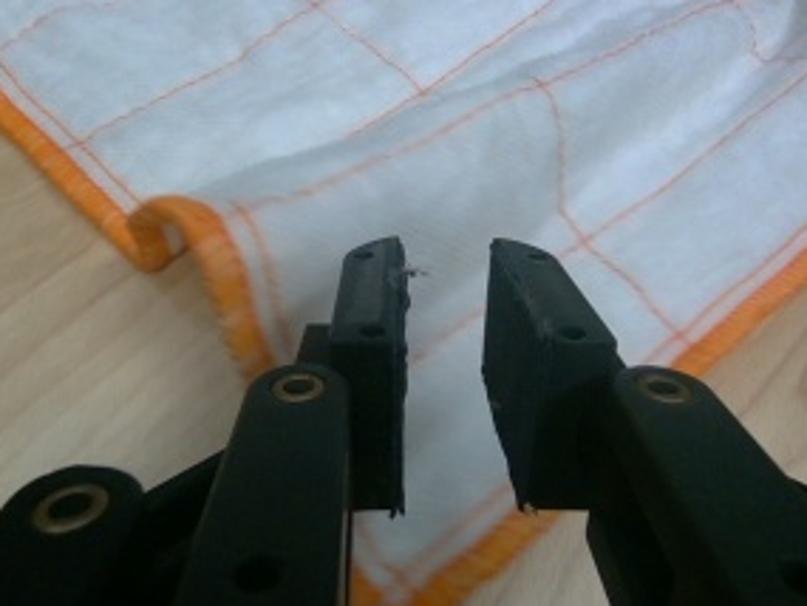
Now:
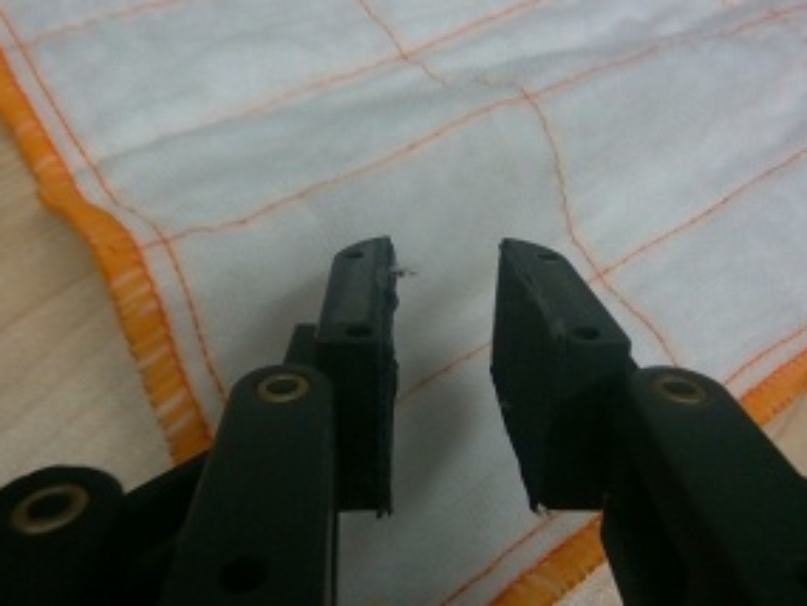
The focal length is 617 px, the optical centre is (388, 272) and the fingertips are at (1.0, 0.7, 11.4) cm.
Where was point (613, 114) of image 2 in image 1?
[607, 102]
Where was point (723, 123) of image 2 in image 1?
[681, 109]
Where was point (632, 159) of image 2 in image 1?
[614, 144]
